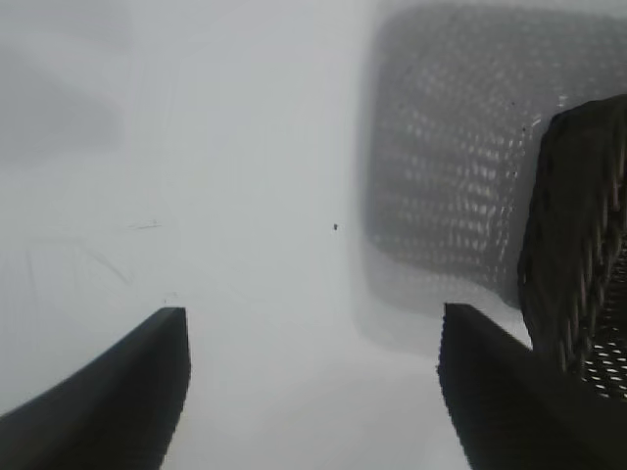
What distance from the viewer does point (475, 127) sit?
303 mm

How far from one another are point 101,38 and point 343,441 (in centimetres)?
28.5

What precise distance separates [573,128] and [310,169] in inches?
5.69

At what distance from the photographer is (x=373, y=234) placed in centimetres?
31.1

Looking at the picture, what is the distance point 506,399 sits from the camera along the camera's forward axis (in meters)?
0.091

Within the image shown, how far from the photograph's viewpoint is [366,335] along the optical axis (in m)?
0.325

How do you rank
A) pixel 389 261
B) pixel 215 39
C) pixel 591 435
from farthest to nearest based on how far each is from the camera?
1. pixel 389 261
2. pixel 215 39
3. pixel 591 435

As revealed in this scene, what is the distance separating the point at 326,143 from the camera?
296 mm

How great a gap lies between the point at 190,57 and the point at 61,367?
199mm

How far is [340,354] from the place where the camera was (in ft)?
1.069

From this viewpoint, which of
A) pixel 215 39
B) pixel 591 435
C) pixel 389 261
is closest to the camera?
pixel 591 435

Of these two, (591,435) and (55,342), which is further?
(55,342)

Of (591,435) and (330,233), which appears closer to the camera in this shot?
(591,435)

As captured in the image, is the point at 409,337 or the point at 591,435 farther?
the point at 409,337

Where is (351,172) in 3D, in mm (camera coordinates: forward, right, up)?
(301, 19, 30)

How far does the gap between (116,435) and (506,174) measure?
282 mm

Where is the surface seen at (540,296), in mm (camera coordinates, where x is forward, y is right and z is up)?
(271, 117, -39)

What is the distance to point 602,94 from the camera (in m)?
0.306

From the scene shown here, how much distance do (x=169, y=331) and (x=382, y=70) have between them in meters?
0.225

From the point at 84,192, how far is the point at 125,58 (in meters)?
0.078

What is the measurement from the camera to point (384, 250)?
1.030 ft

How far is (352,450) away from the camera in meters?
0.341

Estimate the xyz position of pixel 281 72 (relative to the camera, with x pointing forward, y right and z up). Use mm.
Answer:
(284, -21, 84)
